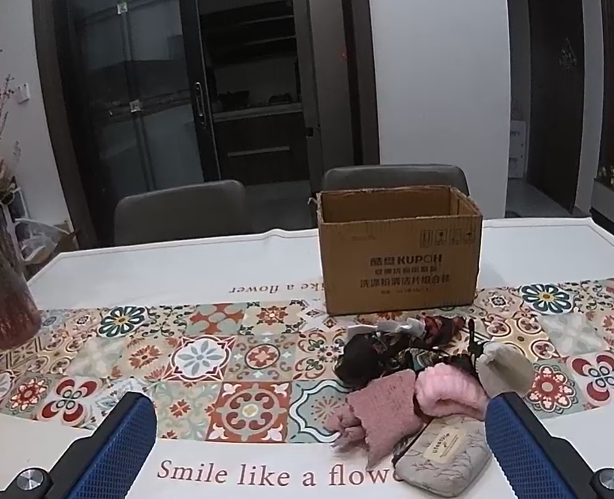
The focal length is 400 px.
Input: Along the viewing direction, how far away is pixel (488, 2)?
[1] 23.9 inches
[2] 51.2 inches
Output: [2] 51.2 inches
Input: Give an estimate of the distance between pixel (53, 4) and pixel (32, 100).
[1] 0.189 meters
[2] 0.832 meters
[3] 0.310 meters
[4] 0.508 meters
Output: [4] 0.508 meters
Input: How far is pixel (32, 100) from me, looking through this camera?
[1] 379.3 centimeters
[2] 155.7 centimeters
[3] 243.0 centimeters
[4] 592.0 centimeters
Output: [2] 155.7 centimeters
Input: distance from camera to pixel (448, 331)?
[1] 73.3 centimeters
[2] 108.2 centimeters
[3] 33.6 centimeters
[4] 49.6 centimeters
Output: [4] 49.6 centimeters
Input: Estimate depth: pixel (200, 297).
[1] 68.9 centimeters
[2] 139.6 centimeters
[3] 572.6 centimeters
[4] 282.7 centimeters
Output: [1] 68.9 centimeters
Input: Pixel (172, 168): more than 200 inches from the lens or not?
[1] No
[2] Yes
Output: [1] No
